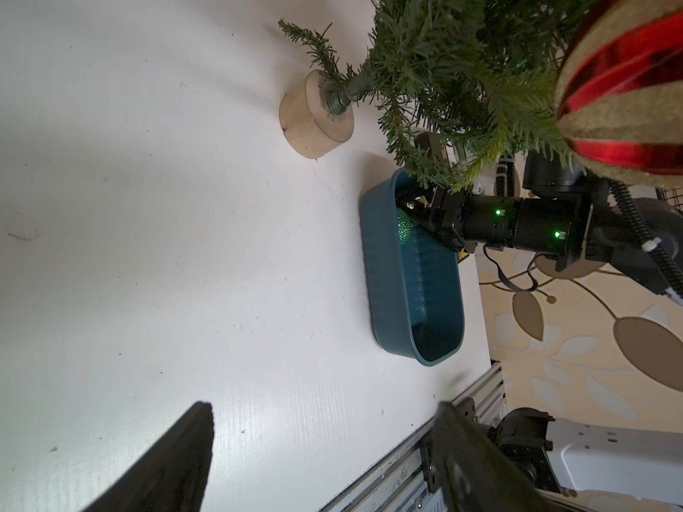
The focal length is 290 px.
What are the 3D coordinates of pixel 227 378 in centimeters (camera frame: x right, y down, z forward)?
(-9.9, 9.9, 24.1)

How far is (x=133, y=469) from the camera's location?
6.3 cm

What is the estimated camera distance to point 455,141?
0.826 ft

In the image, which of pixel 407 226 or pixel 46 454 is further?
pixel 407 226

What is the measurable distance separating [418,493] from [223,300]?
383mm

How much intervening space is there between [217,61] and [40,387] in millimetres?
286

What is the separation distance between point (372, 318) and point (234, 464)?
22.3 centimetres

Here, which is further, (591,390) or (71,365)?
(591,390)

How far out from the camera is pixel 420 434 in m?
0.439

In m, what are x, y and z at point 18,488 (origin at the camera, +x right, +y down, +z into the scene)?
(-0.181, 0.122, 0.149)

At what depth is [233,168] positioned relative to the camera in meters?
0.272

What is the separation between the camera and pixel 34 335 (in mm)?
160

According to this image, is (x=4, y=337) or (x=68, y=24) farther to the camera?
(x=68, y=24)

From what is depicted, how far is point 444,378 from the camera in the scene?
0.518 meters

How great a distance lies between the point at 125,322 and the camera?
194 mm

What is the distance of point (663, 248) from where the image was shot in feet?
0.892

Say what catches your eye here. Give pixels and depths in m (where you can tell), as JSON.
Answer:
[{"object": "green glittery ball", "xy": [404, 228]}, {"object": "red-and-gold striped ball", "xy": [648, 88], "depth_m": 0.094}]

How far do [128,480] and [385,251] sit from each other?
0.331 m
